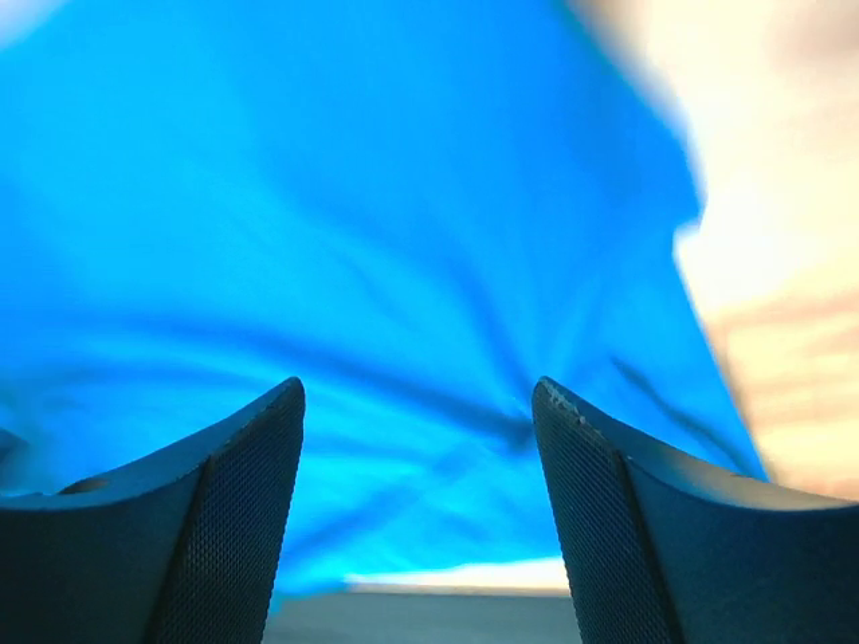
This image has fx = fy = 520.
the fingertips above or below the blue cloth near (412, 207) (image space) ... below
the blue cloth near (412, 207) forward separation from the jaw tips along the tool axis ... 90 mm
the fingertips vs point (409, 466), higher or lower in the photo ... higher
